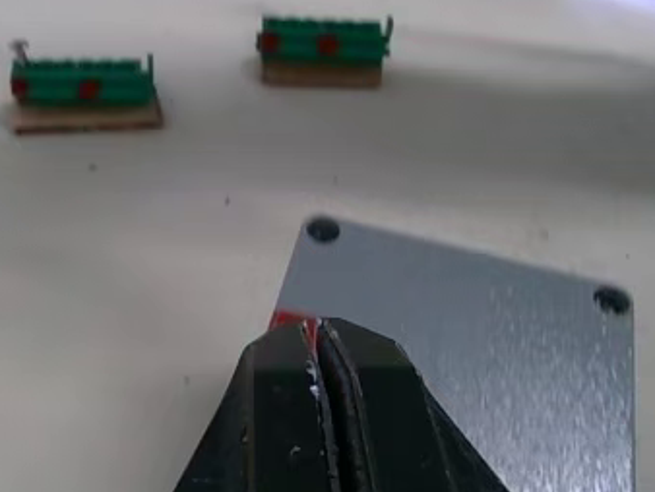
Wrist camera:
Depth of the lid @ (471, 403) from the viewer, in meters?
0.136 meters
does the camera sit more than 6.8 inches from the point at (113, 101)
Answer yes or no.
yes
